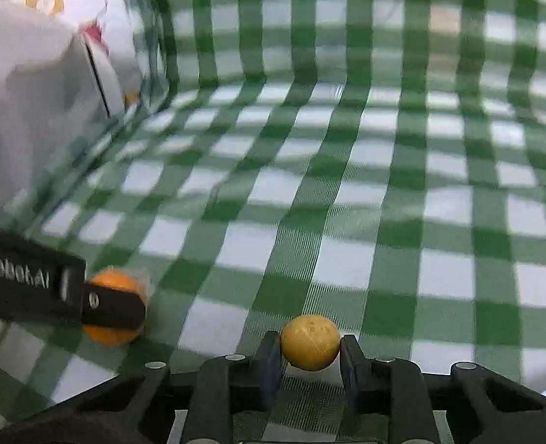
Which has more distance from the camera: the small yellow round fruit at column 311, row 342 or pixel column 510, row 210?
a: the small yellow round fruit at column 311, row 342 b: pixel column 510, row 210
b
Guess how far pixel column 470, row 176 is from the lens.
a: 10.0 in b: 4.9 in c: 20.1 in
a
Pixel column 112, row 159: how much farther than pixel column 504, row 220?
a: 11.7 in b: 8.0 in c: 5.5 in
c
Can you tell if pixel column 392, row 161 is closer to the camera than pixel column 293, row 126?
a: No b: Yes
b
